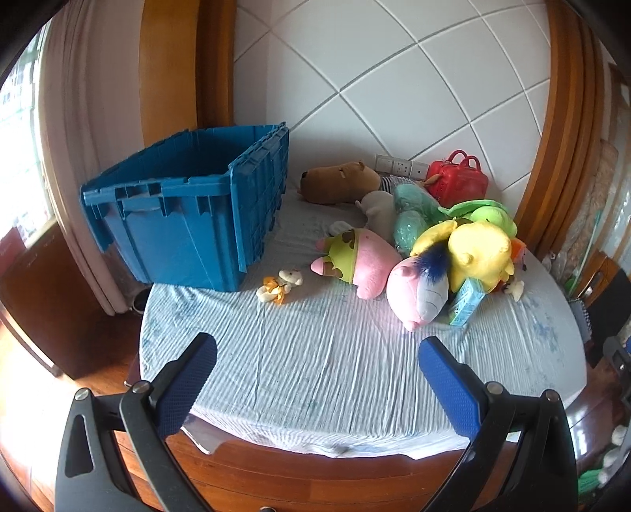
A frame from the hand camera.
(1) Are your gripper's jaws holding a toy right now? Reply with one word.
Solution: No
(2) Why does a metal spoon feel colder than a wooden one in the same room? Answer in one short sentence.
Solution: Metal conducts heat away from your hand faster than wood does.
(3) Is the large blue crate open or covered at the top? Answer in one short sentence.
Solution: The large blue crate is open at the top.
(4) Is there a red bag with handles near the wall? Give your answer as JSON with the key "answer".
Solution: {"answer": "yes"}
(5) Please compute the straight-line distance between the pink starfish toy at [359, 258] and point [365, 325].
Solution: ~146 millimetres.
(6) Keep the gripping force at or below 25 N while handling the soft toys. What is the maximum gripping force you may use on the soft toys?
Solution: 25 N
